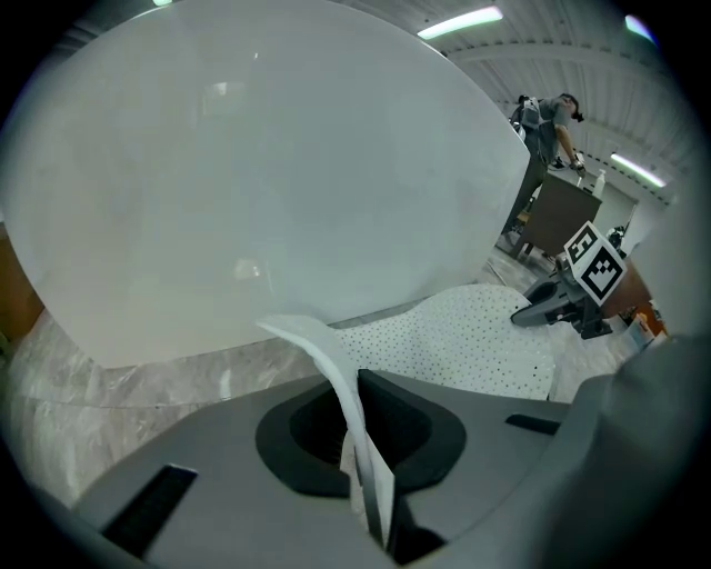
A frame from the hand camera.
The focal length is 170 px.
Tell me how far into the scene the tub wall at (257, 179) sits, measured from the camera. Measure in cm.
18 cm from the camera.
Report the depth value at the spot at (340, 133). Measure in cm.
The spot at (340, 133) sits about 18 cm away.
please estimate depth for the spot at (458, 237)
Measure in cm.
Roughly 44 cm from the viewpoint.
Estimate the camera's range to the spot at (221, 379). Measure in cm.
26 cm, roughly.
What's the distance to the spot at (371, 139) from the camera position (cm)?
About 20 cm.
